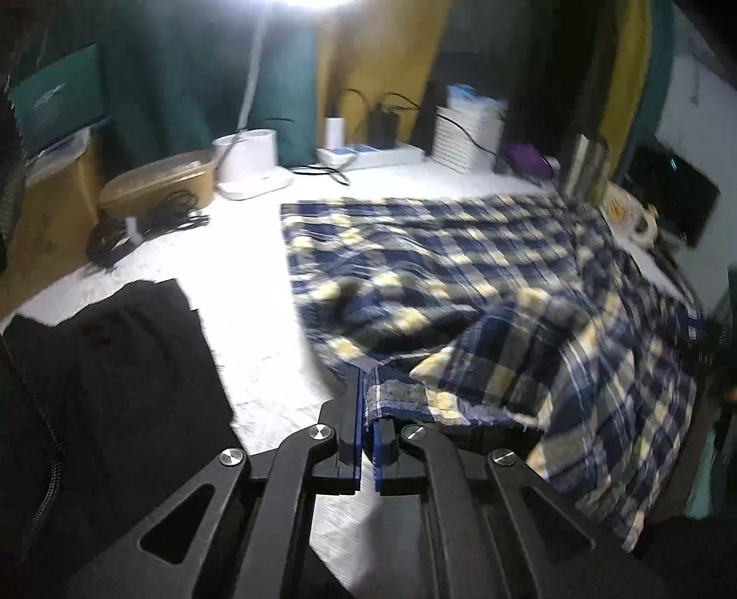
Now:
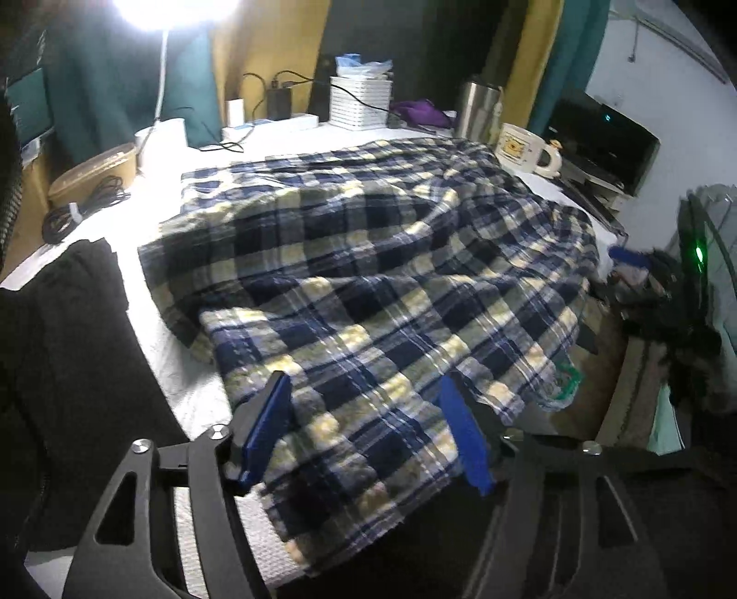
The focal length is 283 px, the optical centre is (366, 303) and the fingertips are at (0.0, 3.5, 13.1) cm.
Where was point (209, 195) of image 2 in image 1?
[327, 246]
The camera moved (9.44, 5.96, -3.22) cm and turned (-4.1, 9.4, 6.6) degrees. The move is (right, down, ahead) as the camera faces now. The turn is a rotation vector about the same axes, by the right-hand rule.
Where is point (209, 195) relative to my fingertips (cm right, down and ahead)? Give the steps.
Same point in image 1: (327, 246)
Lens distortion: too large to triangulate
Estimated depth ≈ 25.1 cm
Right of the camera ≈ -16.7 cm
Down from the camera ≈ -11.5 cm
From the fingertips = (right, down, depth) − fingertips = (-16.7, -11.5, 25.1) − (0.0, 3.5, 13.1) = (-16.7, -15.0, 12.0) cm
Between the fingers? no
